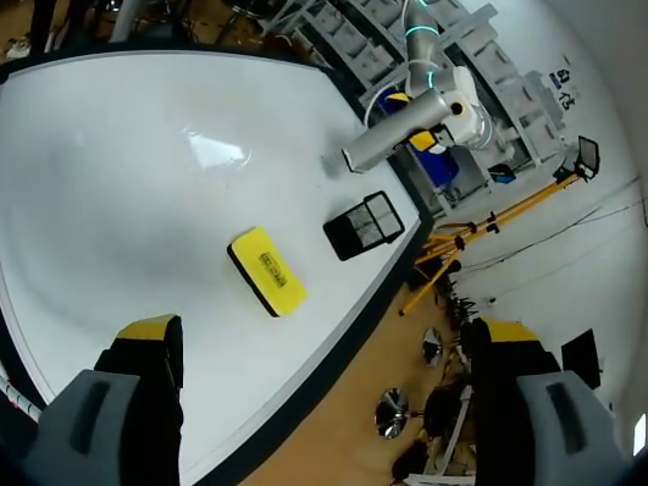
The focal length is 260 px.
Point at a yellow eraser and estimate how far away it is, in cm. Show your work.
Pixel: (254, 253)
Opposite edges: (241, 236), (293, 309)
Apparent span = sqrt((293 - 241)^2 + (309 - 236)^2) = 90 px
True span ≈ 10.8 cm
Distance = focal length * true span / apparent span = 260 * 10.8 / 90 = 31.2 cm
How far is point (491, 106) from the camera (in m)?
1.506
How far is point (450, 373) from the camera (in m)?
1.891
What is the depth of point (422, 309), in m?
2.013
